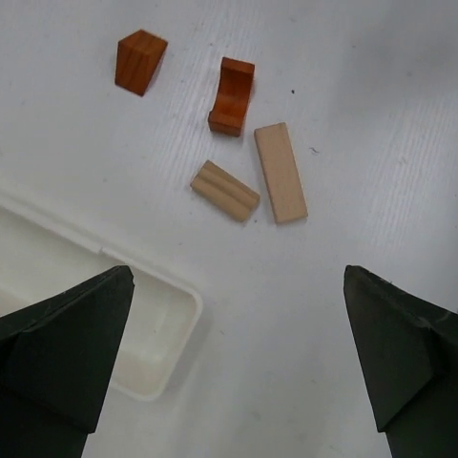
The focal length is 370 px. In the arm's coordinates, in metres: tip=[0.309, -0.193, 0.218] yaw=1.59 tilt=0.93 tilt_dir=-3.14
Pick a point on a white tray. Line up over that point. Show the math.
White tray: at (10, 255)
Going straight down, the gripper lands at: (241, 259)
Error right in the picture ≈ -0.215 m
Error up in the picture ≈ 0.006 m
Picture right, in the arm's axes = (cos(yaw), sin(yaw)) = (cos(1.59), sin(1.59)) = (-0.019, 1.000)
Picture up, in the arm's axes = (-sin(yaw), cos(yaw)) = (-1.000, -0.019)
Move = error right × picture right + error up × picture up = -0.215 × (-0.019, 1.000) + 0.006 × (-1.000, -0.019) = (-0.002, -0.215) m
New position = tip + move = (0.309, -0.193) + (-0.002, -0.215) = (0.307, -0.408) m
Length of the move = √((-0.002)² + (-0.215)²) = 0.215 m
Lined up before the move (within 0.02 m)? 0.215 ≥ 0.02, so no
